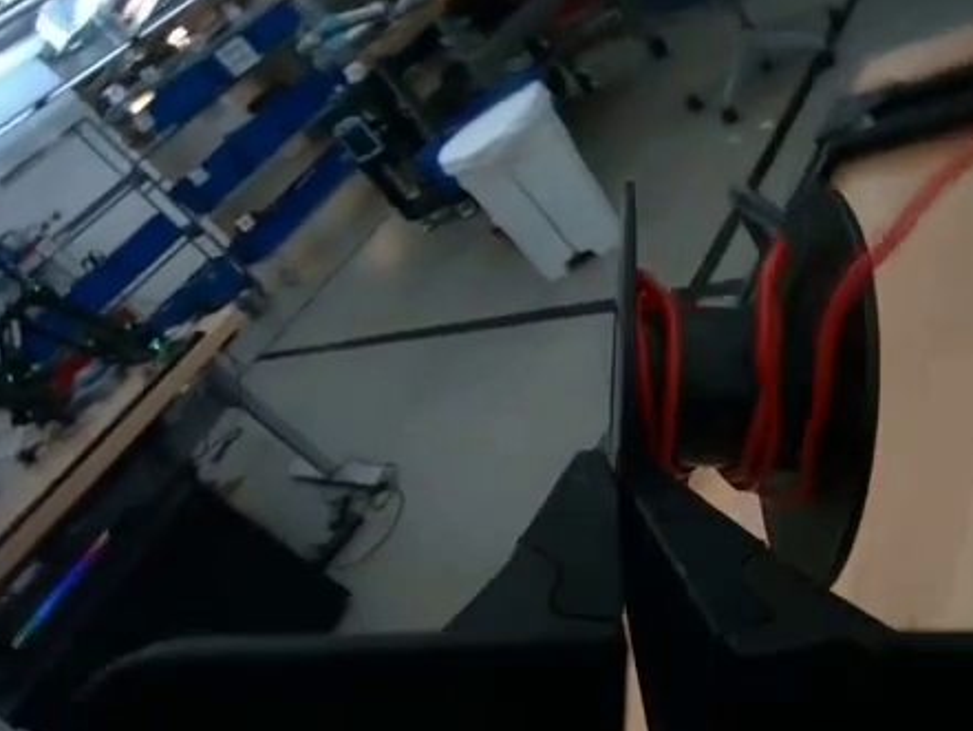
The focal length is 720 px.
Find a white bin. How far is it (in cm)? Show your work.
Position in the image: (512, 160)
Endpoints: (485, 112), (569, 260)
Apparent span = sqrt((569 - 485)**2 + (260 - 112)**2) = 170 px
Actual span ~ 60.1 cm
Depth = focal length * actual span / apparent span = 720 * 60.1 / 170 = 254.5 cm
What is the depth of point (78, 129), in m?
4.497
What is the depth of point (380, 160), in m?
3.767
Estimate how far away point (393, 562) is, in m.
2.073
